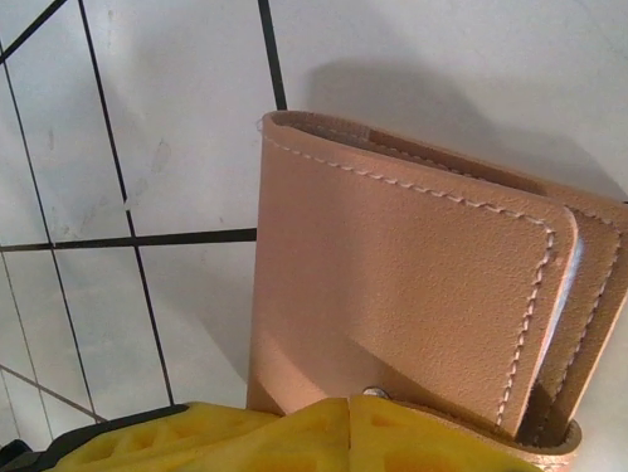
Q1. How far off is the card holder near [412, 287] from whoever took this picture? Round it.
A1. 9cm

Q2. I'd like to know which is nearer the camera: the spot at pixel [390, 47] or the spot at pixel [535, 312].
A2. The spot at pixel [535, 312]

Q3. Find the distance between the spot at pixel [373, 204] and the camera. Round it.
A3. 9cm

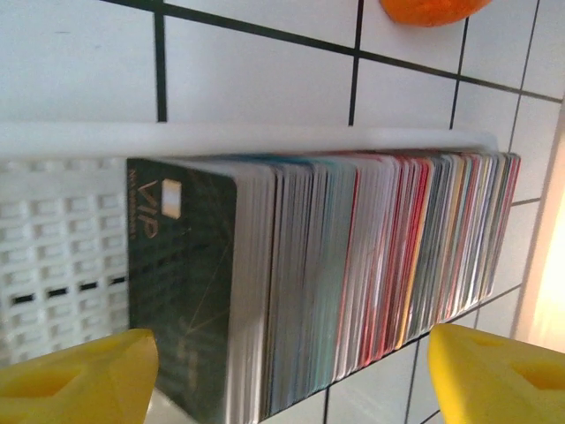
Q4. How far off is the spot at pixel [21, 34] from whoever took this picture? Round it.
A4. 10cm

Q5. I'd like to know which is nearer the camera: the long white lattice tray near [52, 238] or the spot at pixel [529, 160].
A5. The long white lattice tray near [52, 238]

Q6. Find the distance between the spot at pixel [284, 110] and the camera. Round it.
A6. 16cm

